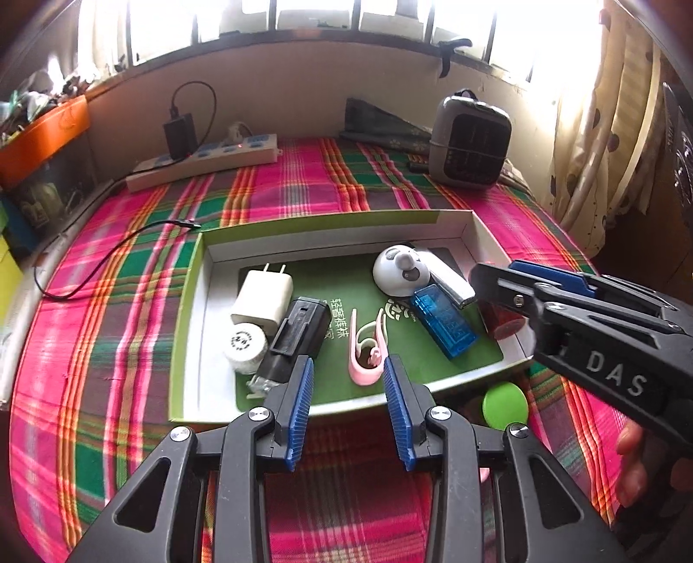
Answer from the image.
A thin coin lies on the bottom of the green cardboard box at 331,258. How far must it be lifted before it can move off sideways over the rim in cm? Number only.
3
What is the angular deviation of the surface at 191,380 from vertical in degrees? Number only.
3
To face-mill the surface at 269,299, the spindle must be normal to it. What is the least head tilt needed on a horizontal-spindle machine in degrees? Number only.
89
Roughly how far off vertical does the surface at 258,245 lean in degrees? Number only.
12
